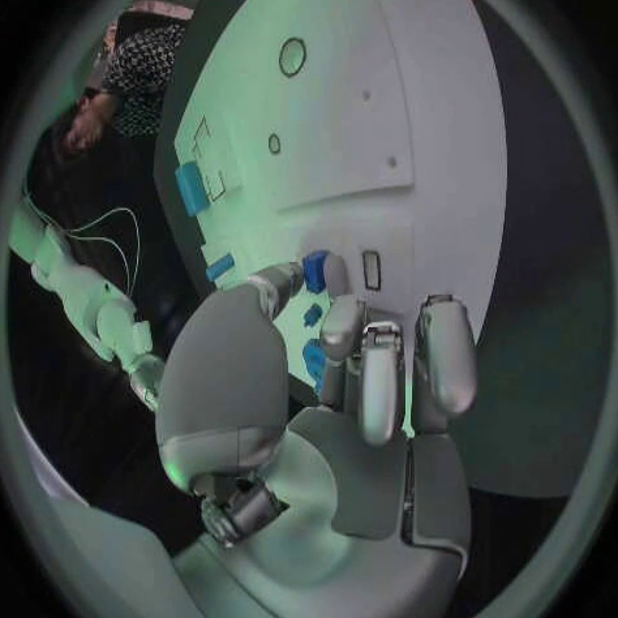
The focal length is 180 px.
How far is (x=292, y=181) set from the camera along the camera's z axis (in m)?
0.112

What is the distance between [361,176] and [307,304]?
0.119 m

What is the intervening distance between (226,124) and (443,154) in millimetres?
176

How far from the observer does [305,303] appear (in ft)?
0.608

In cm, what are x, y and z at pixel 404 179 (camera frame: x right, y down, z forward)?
(4.8, -5.2, 7.2)

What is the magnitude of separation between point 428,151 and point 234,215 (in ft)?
0.632

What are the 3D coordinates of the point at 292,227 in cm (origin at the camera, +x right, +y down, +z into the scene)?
(-1.4, -5.4, 13.9)

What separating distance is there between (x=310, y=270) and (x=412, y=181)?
0.255 feet

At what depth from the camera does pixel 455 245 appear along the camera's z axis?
73 mm

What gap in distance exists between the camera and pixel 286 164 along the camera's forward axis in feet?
0.356

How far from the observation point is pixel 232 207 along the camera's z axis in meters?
0.180

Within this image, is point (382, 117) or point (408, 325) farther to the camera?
point (408, 325)

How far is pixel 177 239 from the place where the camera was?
16.81 inches

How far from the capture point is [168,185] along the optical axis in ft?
1.018

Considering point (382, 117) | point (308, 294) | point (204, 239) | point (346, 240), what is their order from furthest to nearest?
point (204, 239) > point (308, 294) > point (346, 240) > point (382, 117)

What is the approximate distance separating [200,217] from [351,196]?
0.271m

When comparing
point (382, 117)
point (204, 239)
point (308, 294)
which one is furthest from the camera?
point (204, 239)

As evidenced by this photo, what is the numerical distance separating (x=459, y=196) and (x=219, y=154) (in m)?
0.189

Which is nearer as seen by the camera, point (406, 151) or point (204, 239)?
point (406, 151)

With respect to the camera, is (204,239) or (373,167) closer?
(373,167)

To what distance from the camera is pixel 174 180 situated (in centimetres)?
27.7

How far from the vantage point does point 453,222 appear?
0.069m

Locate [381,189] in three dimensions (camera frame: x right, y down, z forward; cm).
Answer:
(4.1, -5.4, 8.6)
